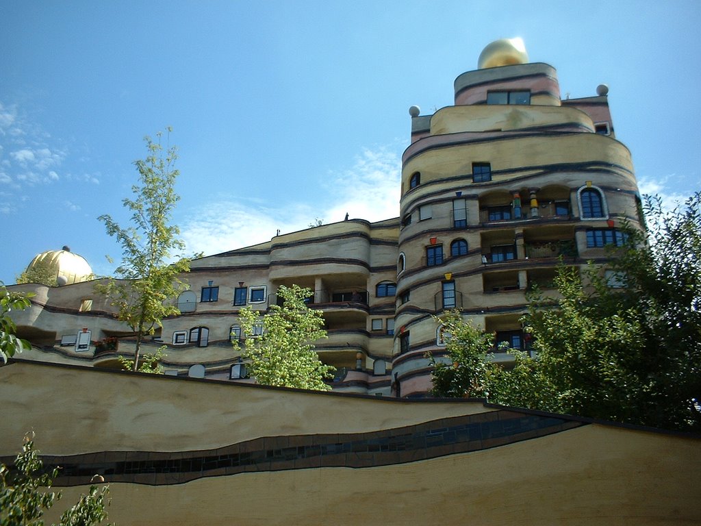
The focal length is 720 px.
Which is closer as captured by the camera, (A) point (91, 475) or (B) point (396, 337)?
(A) point (91, 475)

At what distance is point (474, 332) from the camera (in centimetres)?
1966

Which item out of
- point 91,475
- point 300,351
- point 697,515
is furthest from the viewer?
point 300,351

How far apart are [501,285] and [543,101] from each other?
444 inches

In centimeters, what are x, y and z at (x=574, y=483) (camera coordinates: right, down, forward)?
(303, 299, 982)

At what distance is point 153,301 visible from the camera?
71.0ft

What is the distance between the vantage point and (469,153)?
31641mm

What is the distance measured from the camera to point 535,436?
1017cm

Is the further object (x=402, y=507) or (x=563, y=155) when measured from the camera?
(x=563, y=155)

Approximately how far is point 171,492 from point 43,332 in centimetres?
2726

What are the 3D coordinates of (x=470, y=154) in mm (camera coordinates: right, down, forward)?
(5243, -4735, 31625)

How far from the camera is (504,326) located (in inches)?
1101

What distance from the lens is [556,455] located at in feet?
32.9

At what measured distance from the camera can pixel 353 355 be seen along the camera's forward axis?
32250mm

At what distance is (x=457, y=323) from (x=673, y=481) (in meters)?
12.0

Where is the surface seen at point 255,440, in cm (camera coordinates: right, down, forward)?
(-144, 269, 1102)

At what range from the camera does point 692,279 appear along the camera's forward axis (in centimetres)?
1409

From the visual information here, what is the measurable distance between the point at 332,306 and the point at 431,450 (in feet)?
73.8

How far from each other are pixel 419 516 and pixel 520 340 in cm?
1832

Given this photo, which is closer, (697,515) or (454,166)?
(697,515)

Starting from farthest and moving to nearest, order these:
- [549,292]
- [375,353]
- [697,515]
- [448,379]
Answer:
[375,353] > [549,292] > [448,379] > [697,515]

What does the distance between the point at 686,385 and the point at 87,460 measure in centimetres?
1011

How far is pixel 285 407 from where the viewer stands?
36.8 ft
